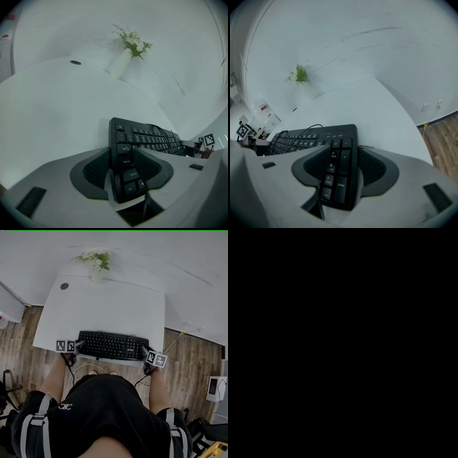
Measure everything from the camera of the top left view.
Looking through the camera, the keyboard seen at 144,139 is about 13.2 cm away.
The camera sees the spot at 165,56 at a depth of 32.8 cm.
Measured in 3D, the distance from the keyboard seen at 144,139 to the spot at 176,104 is 94.1 cm.
Along the optical axis, the spot at 91,70 is offset behind the spot at 119,158 by 22.8 cm.
As far as I can tell, the spot at 168,60 is 34.4 cm from the camera.
